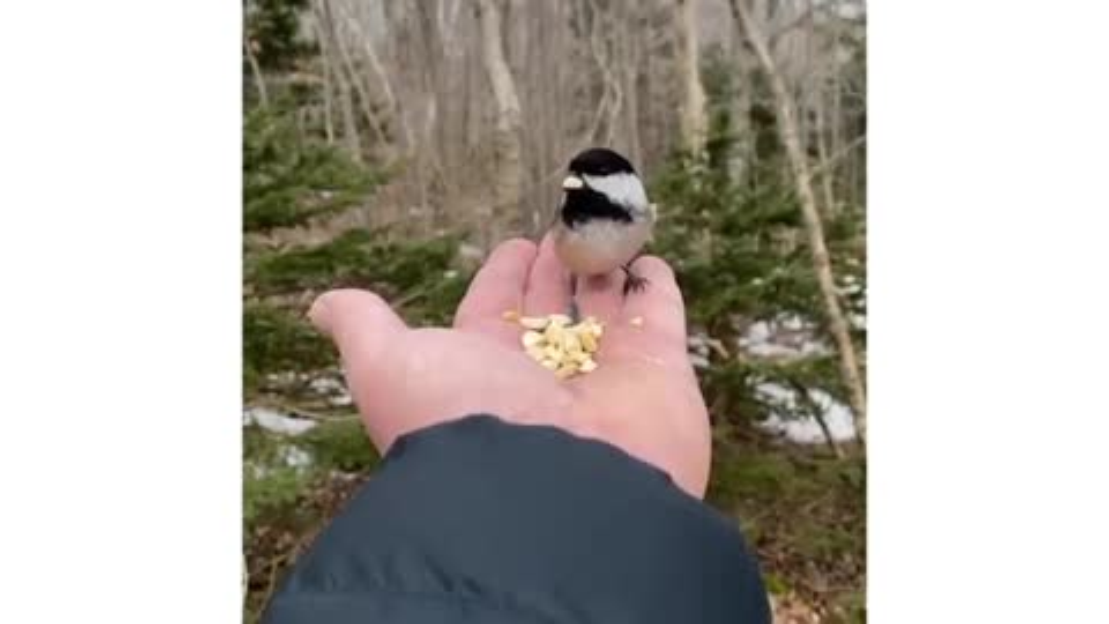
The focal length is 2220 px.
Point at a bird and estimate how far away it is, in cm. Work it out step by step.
Pixel: (601, 218)
Edge pixels: (599, 149), (624, 294)
Span in pixels = √((624 − 599)² + (294 − 149)²) = 147 px
True span ≈ 6.5 cm
Depth = focal length × true span ÷ span in pixels = 2220 × 6.5 ÷ 147 = 98.2 cm
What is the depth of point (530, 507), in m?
0.636
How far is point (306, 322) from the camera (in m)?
1.013
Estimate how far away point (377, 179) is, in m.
1.017
